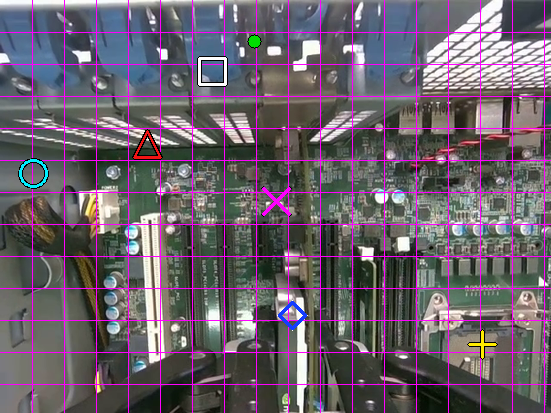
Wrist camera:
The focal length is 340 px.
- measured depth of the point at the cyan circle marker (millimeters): 154
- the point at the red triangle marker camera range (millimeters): 179
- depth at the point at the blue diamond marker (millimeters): 132
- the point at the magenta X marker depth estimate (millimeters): 201
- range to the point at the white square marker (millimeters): 81
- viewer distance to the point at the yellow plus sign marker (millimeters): 208
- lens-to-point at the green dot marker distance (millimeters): 87
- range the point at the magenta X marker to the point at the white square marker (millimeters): 124
